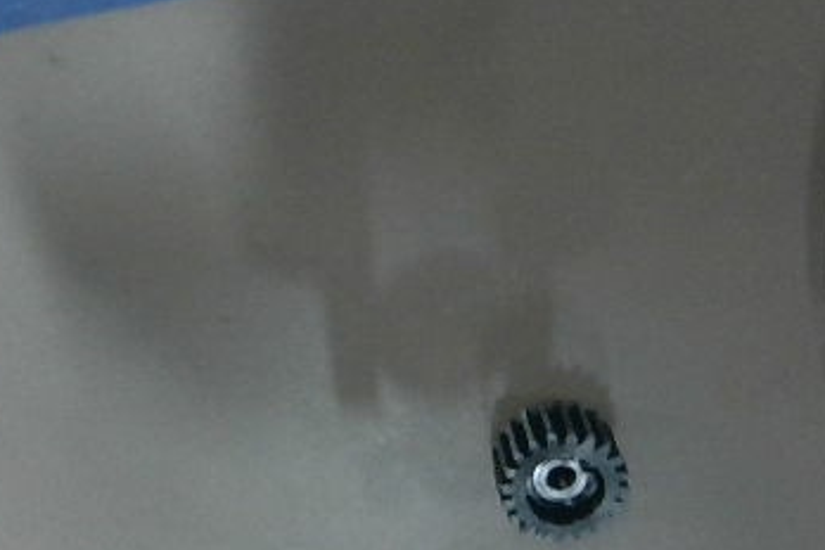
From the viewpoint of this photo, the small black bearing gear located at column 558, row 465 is 18 centimeters away.
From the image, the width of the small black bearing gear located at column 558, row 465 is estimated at 2 centimeters.
